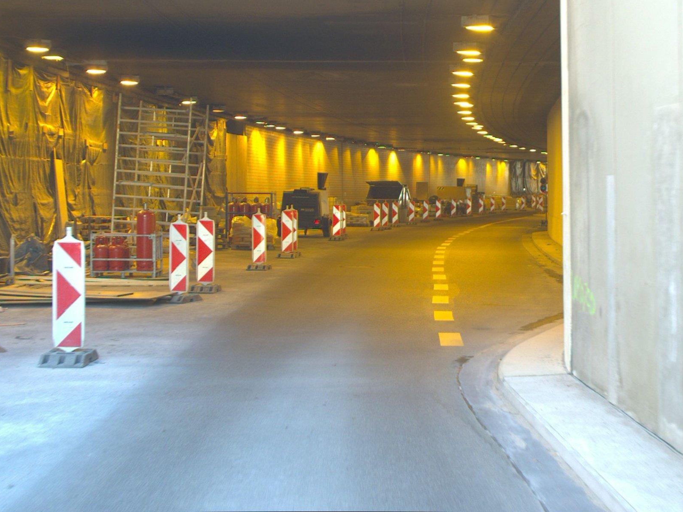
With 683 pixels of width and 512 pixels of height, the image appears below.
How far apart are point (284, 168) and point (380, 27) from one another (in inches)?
1503

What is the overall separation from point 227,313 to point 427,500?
39.3 feet

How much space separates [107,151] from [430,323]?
59.6 ft

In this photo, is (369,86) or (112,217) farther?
(369,86)

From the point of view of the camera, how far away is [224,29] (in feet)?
84.0

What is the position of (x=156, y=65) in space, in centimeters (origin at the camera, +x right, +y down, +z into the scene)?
(-423, -431, 3328)

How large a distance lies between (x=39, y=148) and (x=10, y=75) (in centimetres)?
256

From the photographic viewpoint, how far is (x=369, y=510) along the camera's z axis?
7.72m

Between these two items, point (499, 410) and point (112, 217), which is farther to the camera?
point (112, 217)

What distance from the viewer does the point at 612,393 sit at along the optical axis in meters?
11.0

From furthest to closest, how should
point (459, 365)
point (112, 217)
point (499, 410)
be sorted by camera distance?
point (112, 217)
point (459, 365)
point (499, 410)

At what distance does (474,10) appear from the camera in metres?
22.2

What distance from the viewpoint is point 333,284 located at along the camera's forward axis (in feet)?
85.6

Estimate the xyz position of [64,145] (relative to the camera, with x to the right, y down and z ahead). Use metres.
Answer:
(-6.00, -2.38, 31.59)

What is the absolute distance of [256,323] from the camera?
18550 millimetres

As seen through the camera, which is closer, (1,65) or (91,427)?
(91,427)

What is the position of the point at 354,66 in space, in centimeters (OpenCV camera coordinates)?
(28, -424, 3295)

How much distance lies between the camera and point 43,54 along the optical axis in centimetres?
2923

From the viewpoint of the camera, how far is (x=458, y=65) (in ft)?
106

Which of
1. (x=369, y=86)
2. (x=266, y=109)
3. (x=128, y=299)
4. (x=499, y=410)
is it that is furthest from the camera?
(x=266, y=109)

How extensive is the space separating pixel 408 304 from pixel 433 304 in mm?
499

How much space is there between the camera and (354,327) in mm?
18073

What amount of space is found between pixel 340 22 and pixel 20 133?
7.49 meters
